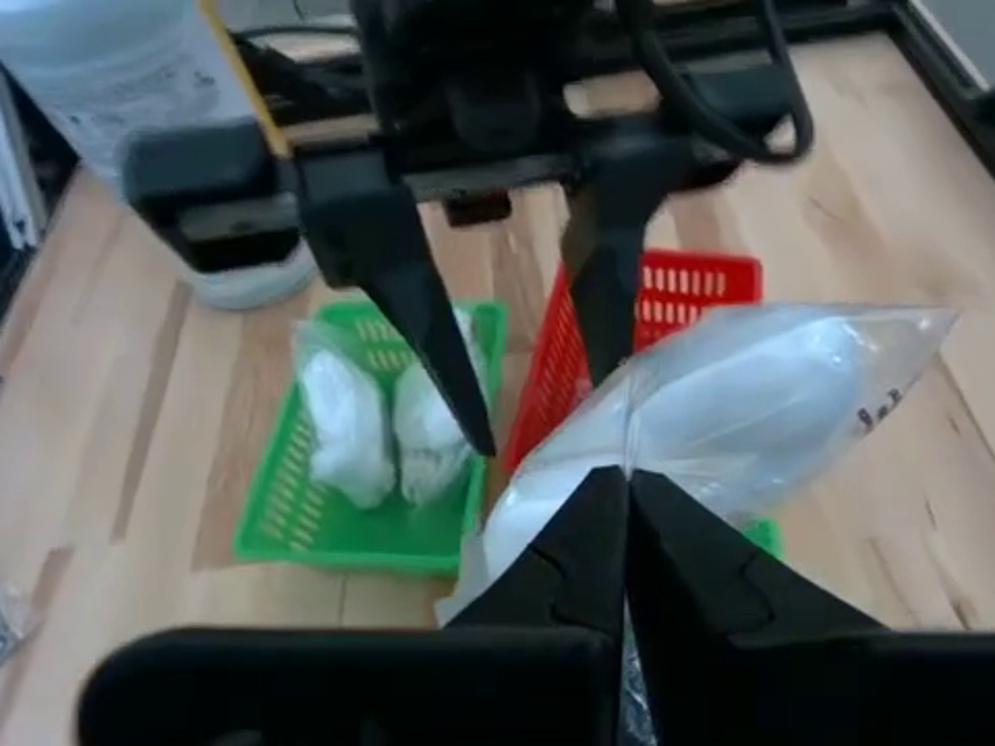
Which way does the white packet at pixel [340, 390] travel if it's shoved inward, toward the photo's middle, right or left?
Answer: right
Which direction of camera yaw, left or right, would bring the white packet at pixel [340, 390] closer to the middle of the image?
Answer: left
